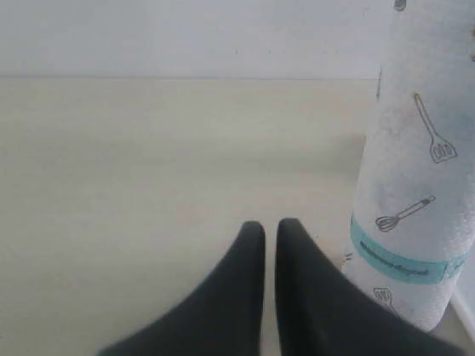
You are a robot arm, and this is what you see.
The distance from the fingertips to the towel roll seen at (438, 151) is 132 mm.
